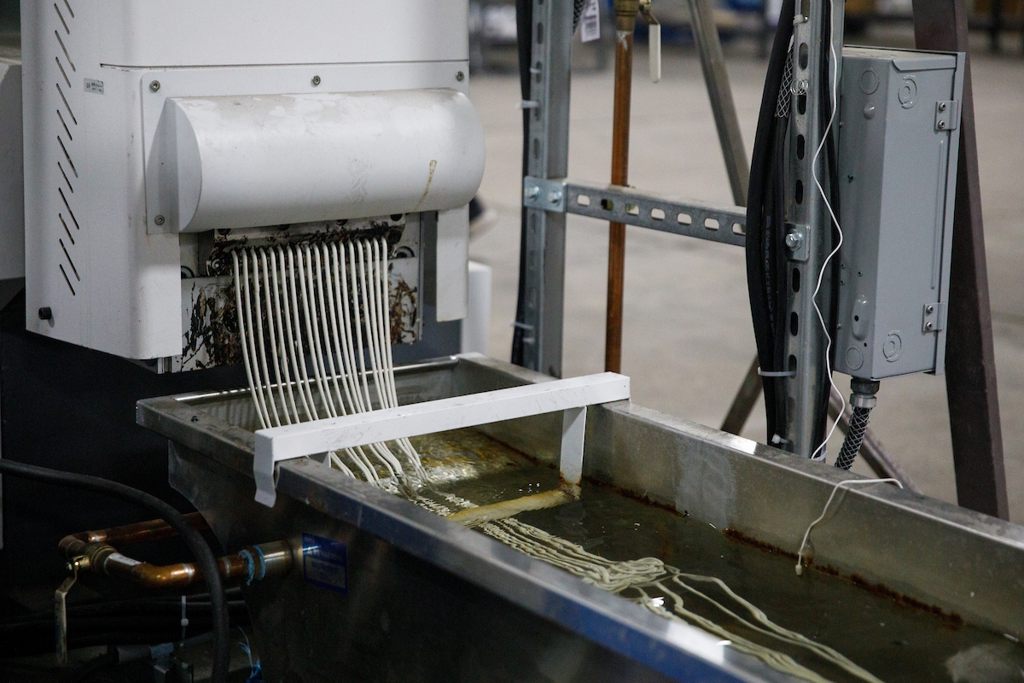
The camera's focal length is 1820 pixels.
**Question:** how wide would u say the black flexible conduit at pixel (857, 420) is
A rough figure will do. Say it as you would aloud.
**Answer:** two centimetres

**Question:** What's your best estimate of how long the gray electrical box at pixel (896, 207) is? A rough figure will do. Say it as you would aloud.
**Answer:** thirty-two centimetres

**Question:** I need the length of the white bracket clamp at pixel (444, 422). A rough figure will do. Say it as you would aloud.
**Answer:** thirty-five centimetres

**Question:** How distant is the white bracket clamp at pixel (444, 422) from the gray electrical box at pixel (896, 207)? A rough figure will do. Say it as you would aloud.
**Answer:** forty-nine centimetres

